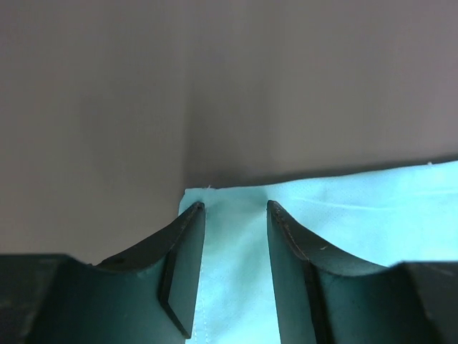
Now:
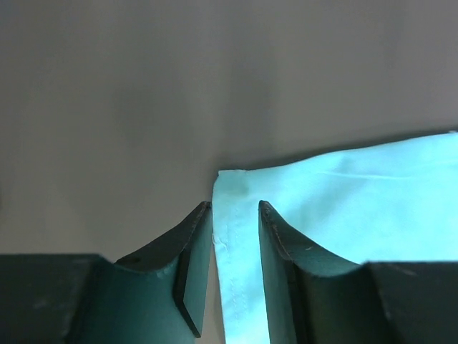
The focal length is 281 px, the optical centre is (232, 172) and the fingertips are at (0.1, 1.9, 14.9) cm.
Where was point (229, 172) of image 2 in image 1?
[197, 190]
